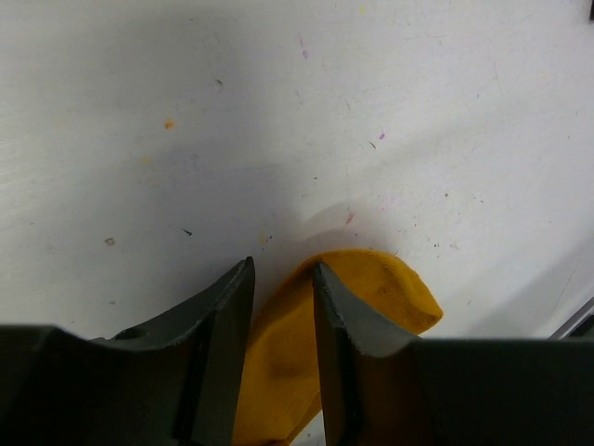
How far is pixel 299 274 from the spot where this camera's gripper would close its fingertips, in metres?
0.019

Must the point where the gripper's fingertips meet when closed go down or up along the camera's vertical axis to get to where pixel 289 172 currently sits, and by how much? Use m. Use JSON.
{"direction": "up", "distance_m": 0.039}

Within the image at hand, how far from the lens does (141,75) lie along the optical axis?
0.110m

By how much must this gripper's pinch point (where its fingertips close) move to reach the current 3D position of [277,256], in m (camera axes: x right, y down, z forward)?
(-0.002, -0.004, 0.011)

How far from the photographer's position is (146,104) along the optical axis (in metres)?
0.114

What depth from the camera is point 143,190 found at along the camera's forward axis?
0.121 meters

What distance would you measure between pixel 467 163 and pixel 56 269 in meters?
0.209

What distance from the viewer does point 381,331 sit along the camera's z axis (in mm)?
78

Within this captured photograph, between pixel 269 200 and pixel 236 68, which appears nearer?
pixel 236 68

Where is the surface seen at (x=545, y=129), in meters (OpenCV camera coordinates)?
(0.173, -0.066, 0.249)

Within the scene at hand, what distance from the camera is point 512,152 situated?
236 millimetres

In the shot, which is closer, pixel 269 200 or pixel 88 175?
pixel 88 175

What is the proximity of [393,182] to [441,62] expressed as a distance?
62mm

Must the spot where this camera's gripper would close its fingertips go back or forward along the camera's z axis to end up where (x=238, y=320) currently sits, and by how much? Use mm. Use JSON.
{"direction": "back", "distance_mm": 34}

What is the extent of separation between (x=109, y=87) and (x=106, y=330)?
8.2cm

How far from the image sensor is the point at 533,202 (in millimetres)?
273

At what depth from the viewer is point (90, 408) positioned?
0.131ft

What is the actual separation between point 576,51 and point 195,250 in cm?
27.6

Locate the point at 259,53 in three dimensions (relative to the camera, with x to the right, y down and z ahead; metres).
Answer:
(-0.013, -0.061, 0.128)

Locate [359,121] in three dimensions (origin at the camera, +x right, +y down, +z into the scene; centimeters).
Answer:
(2.8, -4.6, 16.1)

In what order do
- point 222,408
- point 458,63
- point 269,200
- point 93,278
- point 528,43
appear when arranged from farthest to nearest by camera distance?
point 528,43, point 458,63, point 269,200, point 93,278, point 222,408

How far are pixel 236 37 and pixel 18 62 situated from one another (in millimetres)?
63

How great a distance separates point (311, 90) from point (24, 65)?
0.092 m

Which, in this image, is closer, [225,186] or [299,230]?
[225,186]

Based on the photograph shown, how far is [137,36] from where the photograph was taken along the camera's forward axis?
0.350 ft

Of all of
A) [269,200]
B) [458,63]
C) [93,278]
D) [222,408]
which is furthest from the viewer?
[458,63]

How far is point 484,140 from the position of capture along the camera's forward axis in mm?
215
